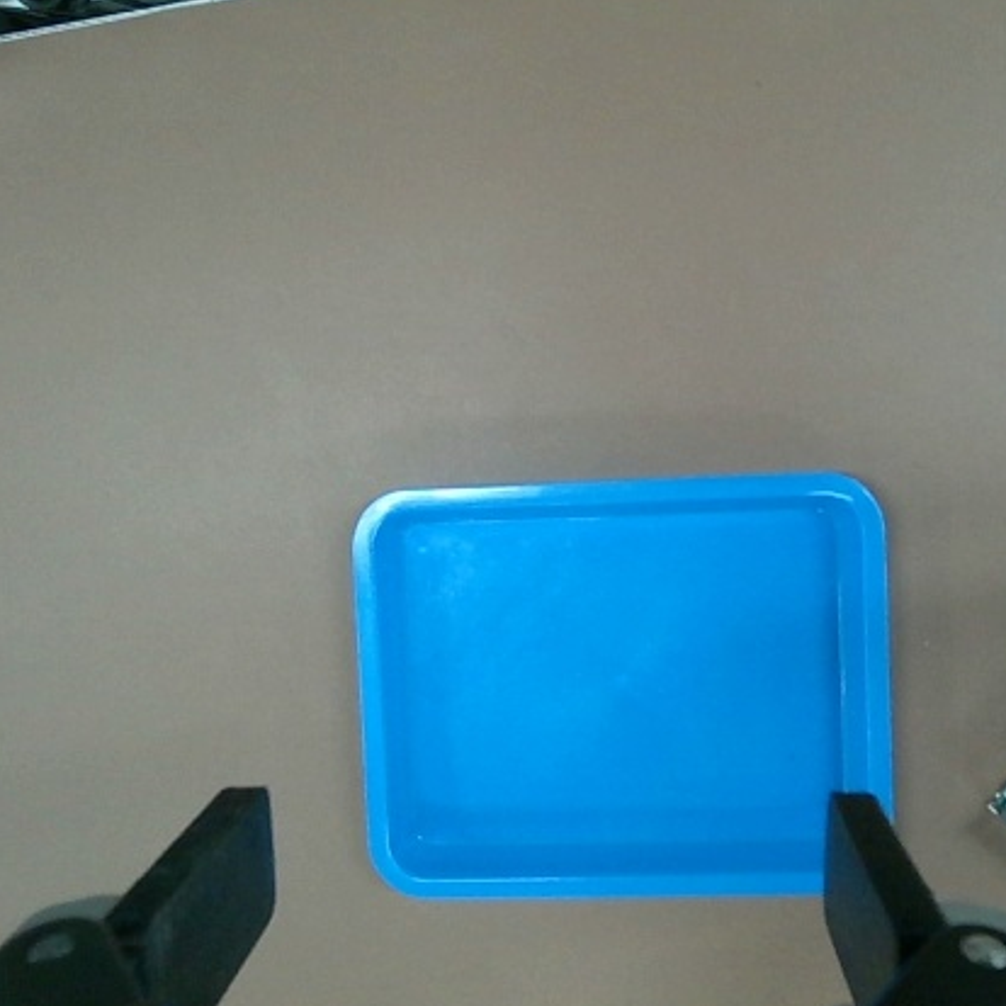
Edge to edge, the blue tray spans 332 millimeters.
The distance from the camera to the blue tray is 620 millimeters.
